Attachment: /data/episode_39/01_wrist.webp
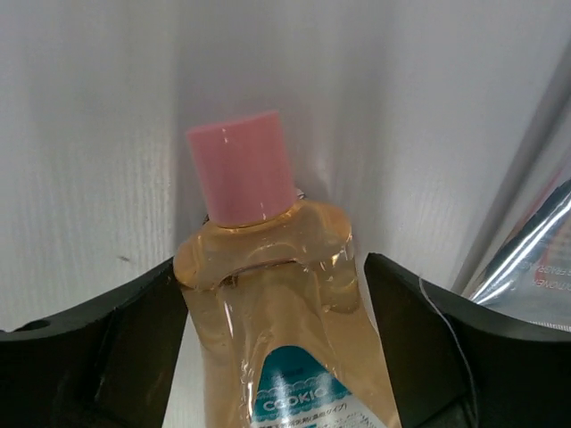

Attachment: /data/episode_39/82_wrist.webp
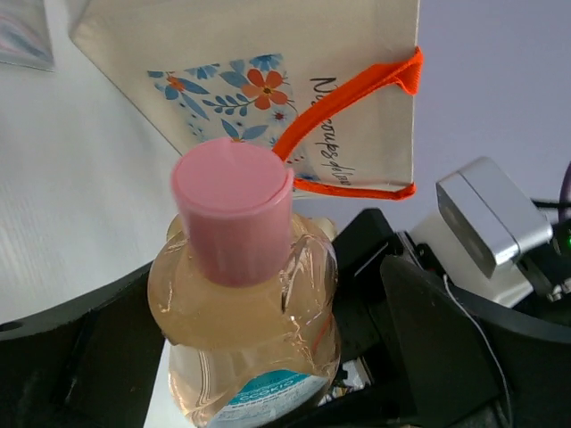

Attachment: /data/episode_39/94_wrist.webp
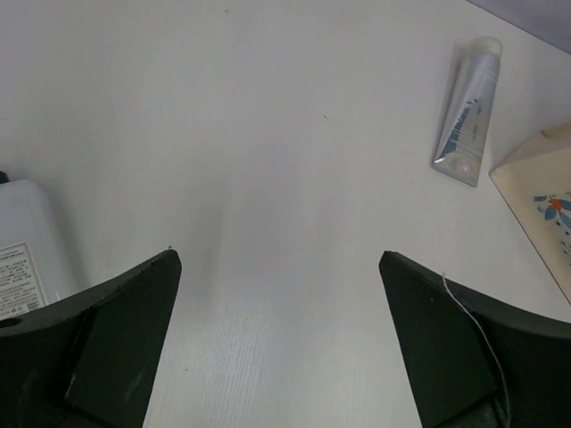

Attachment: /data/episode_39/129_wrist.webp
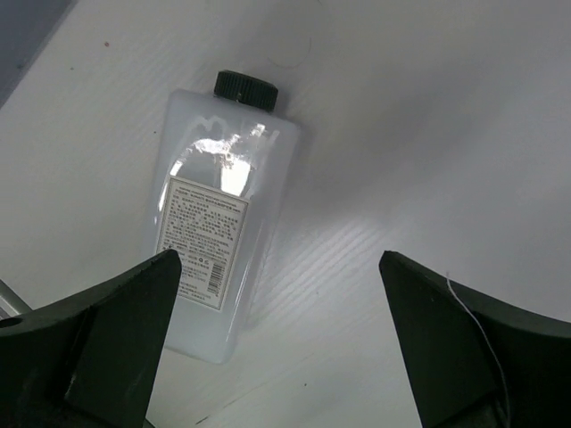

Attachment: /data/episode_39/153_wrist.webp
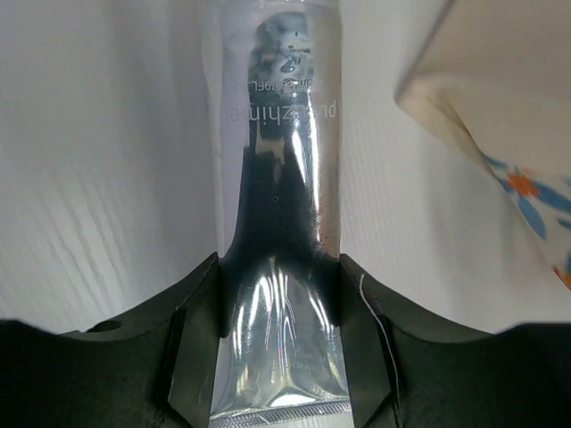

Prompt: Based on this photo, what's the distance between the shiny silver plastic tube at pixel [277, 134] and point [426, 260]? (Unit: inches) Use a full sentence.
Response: The distance of the shiny silver plastic tube at pixel [277, 134] from point [426, 260] is about 6.1 in.

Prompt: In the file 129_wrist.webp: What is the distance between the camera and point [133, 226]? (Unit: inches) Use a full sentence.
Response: Point [133, 226] is at a depth of 10.2 in.

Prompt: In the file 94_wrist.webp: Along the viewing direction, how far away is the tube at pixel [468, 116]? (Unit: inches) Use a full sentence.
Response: The picture puts the tube at pixel [468, 116] at a depth of 17.6 in.

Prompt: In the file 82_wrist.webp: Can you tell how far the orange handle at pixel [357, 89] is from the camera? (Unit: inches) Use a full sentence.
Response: From where the picture was taken, the orange handle at pixel [357, 89] is about 10.4 in away.

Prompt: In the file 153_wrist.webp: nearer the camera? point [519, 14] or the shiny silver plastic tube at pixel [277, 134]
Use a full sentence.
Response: In the comparison between point [519, 14] and the shiny silver plastic tube at pixel [277, 134], the closer to the camera is the shiny silver plastic tube at pixel [277, 134].

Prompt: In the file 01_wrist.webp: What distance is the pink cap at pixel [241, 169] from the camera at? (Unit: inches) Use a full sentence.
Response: The depth of the pink cap at pixel [241, 169] is 4.2 in.

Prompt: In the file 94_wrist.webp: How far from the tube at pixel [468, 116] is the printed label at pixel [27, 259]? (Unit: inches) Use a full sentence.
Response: The Euclidean distance from the printed label at pixel [27, 259] to the tube at pixel [468, 116] measures 19.4 in.

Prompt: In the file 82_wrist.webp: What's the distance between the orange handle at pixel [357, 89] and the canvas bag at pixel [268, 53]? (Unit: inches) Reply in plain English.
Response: Straight-line distance, the orange handle at pixel [357, 89] to the canvas bag at pixel [268, 53]: 3.0 in.

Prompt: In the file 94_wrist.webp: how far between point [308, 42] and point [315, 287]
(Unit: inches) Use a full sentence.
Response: From point [308, 42] to point [315, 287] it is 11.4 in.

